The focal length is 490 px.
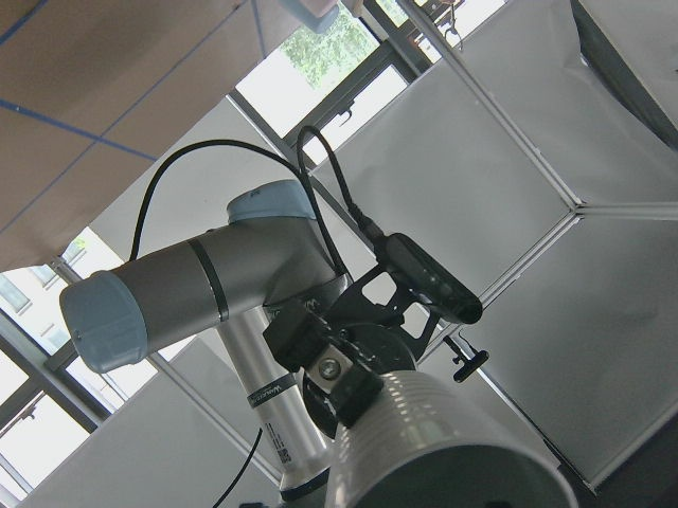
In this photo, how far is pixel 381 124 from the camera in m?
2.67

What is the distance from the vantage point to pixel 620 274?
289.8 cm

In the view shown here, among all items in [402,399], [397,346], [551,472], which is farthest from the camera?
[397,346]

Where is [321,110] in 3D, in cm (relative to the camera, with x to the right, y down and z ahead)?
(-10.0, -81.5, 274.1)

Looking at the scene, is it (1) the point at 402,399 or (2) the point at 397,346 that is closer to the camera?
(1) the point at 402,399

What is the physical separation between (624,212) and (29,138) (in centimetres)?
126.9

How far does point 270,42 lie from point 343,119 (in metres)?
1.57

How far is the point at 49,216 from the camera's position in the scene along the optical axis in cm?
104.2

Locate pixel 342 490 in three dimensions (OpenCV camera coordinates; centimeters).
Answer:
(0.1, 6.6, 14.0)

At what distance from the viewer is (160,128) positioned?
3.712ft

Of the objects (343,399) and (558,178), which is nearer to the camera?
(343,399)

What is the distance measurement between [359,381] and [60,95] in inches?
28.23

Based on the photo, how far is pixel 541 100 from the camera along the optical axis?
281.6 cm

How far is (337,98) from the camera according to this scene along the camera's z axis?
9.003 ft

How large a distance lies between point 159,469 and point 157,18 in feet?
8.39

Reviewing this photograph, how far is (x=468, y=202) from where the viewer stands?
8.846ft

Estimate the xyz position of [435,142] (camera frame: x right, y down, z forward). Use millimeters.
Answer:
(524, -623, 2678)

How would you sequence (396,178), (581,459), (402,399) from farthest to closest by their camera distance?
(581,459), (396,178), (402,399)

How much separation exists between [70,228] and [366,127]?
1.78m

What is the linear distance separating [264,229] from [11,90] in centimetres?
41.5

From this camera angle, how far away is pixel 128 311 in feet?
1.25

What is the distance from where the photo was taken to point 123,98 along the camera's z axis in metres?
0.87
